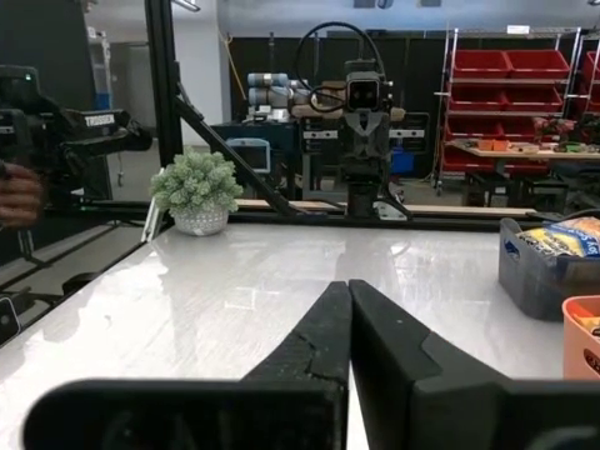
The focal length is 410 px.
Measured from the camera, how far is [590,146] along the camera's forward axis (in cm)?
288.1

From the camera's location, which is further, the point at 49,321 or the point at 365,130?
the point at 365,130

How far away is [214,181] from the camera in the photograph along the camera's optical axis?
64.9 centimetres

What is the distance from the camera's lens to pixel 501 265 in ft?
1.691

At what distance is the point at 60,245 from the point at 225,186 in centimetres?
287.3

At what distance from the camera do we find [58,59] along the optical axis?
276.3 centimetres

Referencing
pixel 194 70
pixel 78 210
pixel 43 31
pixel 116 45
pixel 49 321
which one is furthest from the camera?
pixel 194 70

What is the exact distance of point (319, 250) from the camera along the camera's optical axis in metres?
0.636

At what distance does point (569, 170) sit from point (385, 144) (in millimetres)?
3180

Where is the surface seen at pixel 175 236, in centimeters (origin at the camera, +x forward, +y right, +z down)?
(70.0, -21.5, 2.1)

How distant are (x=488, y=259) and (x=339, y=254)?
225 mm

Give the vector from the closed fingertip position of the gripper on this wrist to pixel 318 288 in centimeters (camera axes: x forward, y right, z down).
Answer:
(40.4, 1.1, 6.1)

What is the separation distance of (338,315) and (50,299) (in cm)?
50.6

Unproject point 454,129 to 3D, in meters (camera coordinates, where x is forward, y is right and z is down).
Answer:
(3.857, 1.488, -0.922)

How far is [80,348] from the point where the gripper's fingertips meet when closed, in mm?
372

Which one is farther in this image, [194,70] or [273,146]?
[194,70]

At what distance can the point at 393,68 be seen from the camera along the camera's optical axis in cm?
405.5

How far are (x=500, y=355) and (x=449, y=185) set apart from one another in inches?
152.16

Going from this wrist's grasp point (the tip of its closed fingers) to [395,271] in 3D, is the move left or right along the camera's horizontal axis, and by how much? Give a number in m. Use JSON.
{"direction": "right", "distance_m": 0.121}

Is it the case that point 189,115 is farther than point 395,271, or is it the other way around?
point 189,115

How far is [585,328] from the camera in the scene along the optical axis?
0.298 metres

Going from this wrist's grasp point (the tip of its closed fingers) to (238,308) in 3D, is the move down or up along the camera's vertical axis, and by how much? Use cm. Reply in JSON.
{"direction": "down", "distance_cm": 7.6}

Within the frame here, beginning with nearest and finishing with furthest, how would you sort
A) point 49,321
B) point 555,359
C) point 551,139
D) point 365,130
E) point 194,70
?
point 555,359 → point 49,321 → point 365,130 → point 551,139 → point 194,70

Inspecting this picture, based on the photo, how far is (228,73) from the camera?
4372 millimetres

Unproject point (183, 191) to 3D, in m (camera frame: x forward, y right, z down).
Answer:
(0.632, -0.182, -0.052)

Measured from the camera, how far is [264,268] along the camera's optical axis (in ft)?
1.876

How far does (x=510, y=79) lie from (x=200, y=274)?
4010mm
